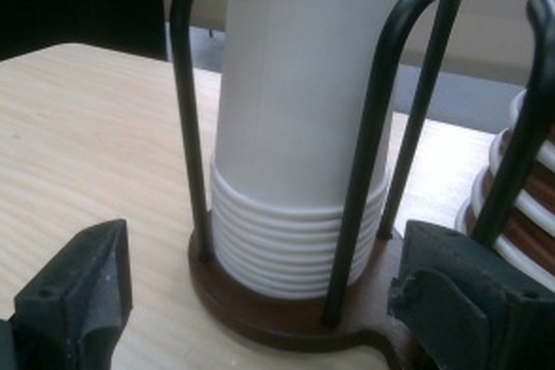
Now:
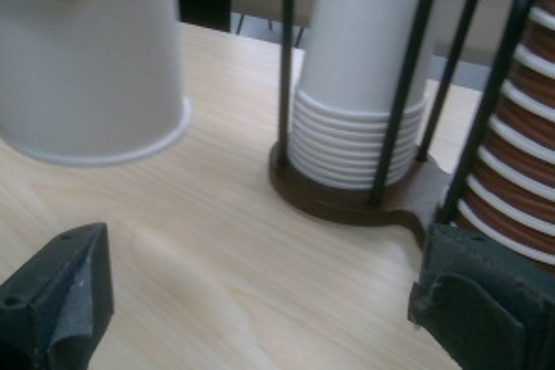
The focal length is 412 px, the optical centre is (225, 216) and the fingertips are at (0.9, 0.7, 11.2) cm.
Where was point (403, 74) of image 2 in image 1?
[357, 158]
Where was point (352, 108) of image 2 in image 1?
[289, 204]
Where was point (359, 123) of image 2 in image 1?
[301, 223]
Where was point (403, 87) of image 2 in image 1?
[360, 173]
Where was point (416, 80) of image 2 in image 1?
[376, 158]
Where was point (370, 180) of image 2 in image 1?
[324, 286]
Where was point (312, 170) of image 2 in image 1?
[244, 275]
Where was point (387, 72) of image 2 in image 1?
[336, 157]
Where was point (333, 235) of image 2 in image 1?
out of view
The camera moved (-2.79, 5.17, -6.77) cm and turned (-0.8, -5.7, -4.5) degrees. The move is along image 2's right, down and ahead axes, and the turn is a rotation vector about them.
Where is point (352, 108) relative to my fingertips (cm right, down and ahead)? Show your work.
Match in image 1: (289, 204)
Lens distortion: small
With the camera's turn undone = (289, 204) rotated by (0.8, 5.7, 4.5) degrees = (333, 205)
Parallax in y = 205 − 108 = 97 px
Pixels from centre = 205 − 216 = -11 px
Depth = (focal length × move down − pixels from centre × move ahead) ÷ parallax = (412 × 5.17 − (-11) × (-6.77)) ÷ 97 = (2130.04 − 74.47) ÷ 97 = 2055.57 ÷ 97 = 21.2 cm
Right of the camera = (x − centre x) × depth ÷ focal length = (352 − 225) × 21.2 ÷ 412 = 6.5 cm
Down from the camera = (y − centre y) × depth ÷ focal length = (108 − 216) × 21.2 ÷ 412 = -5.6 cm
From the fingertips = (right, down, depth) − fingertips = (6.5, -5.6, 21.2) − (0.9, 0.7, 11.2) = (5.6, -6.3, 10.0) cm
Would closing now pinch that exact spot? no
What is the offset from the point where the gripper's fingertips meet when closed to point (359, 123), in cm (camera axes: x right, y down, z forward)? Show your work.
Match in image 1: (301, 223)
Lens distortion: small
With the camera's turn undone = (301, 223) rotated by (0.8, 5.7, 4.5) degrees = (344, 225)
Parallax in y = 225 − 123 = 102 px
Pixels from centre = 225 − 216 = 9 px
Depth = (focal length × move down − pixels from centre × move ahead) ÷ parallax = (412 × 5.17 − 9 × (-6.77)) ÷ 102 = (2130.04 − (-60.93)) ÷ 102 = 2190.97 ÷ 102 = 21.5 cm
Right of the camera = (x − centre x) × depth ÷ focal length = (359 − 225) × 21.5 ÷ 412 = 7.0 cm
Down from the camera = (y − centre y) × depth ÷ focal length = (123 − 216) × 21.5 ÷ 412 = -4.9 cm
From the fingertips = (right, down, depth) − fingertips = (7.0, -4.9, 21.5) − (0.9, 0.7, 11.2) = (6.1, -5.6, 10.3) cm
Would closing now pinch that exact spot? no
